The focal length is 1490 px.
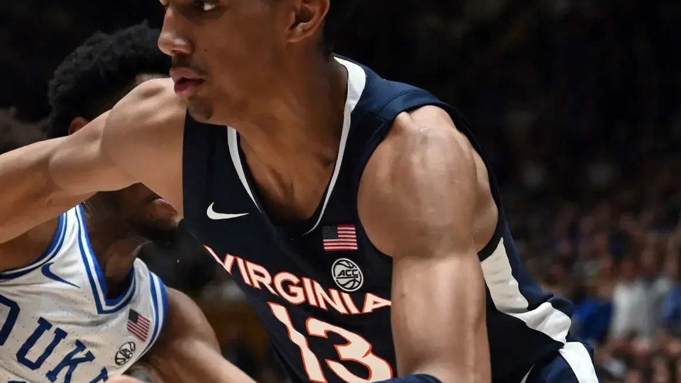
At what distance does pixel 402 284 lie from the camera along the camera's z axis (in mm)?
2378

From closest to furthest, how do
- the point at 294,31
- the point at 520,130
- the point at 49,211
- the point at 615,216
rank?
1. the point at 294,31
2. the point at 49,211
3. the point at 615,216
4. the point at 520,130

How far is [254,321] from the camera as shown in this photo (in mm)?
18079

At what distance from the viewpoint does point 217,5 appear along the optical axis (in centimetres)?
251

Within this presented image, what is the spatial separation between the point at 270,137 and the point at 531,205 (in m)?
16.5

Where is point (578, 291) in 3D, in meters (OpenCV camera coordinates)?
(2.22, 0.93, 14.15)

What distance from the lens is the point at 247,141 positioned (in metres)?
2.73

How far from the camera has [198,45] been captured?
2.53 m

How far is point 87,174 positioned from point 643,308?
424 inches

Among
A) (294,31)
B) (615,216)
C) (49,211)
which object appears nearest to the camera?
(294,31)

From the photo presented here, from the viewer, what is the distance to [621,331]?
1310cm

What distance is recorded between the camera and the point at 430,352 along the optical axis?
2.28m

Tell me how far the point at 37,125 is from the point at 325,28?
1.45 meters

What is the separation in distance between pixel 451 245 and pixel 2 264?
124 centimetres

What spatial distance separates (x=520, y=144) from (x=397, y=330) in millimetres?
17918

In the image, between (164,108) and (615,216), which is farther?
(615,216)

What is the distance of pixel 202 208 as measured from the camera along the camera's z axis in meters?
2.82

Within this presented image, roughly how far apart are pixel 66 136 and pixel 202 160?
0.62 metres

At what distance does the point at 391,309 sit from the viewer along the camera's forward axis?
8.36ft

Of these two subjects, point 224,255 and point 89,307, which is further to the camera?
point 89,307

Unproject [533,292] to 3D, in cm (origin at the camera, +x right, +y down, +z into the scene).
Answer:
(36, 19, 280)

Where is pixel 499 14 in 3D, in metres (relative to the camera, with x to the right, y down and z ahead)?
(2.36, -2.65, 22.70)

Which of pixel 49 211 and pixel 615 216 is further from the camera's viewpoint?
pixel 615 216
